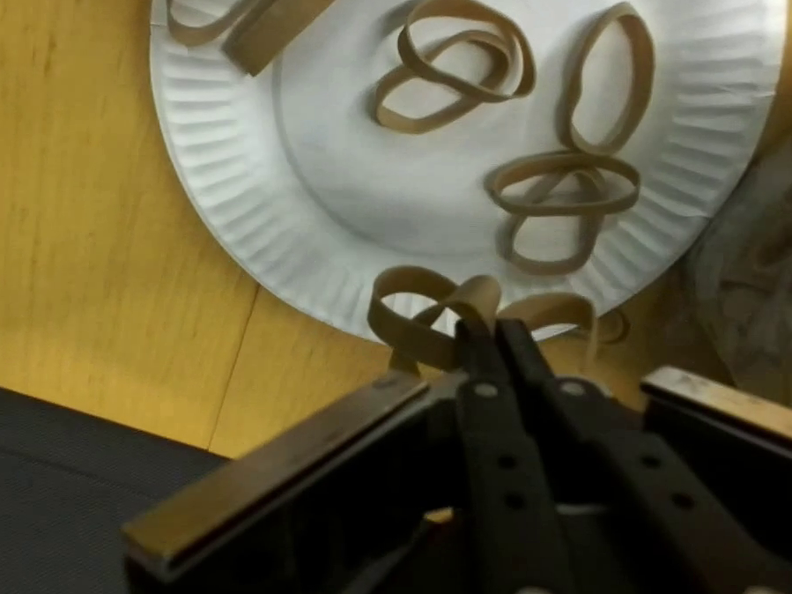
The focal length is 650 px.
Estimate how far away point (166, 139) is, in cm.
26.2
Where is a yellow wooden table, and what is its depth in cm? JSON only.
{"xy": [42, 198], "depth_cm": 30.1}
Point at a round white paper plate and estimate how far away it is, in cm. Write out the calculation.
Position in the image: (350, 181)
Edge pixels: (171, 159), (750, 159)
Apparent size = 750 - 171 = 579 px
Real size: about 22.6 cm
Distance = focal length * real size / apparent size = 650 * 22.6 / 579 = 25.4 cm
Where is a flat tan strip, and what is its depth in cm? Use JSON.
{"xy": [287, 23], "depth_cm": 23.4}
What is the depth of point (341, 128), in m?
0.263
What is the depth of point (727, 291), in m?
0.221
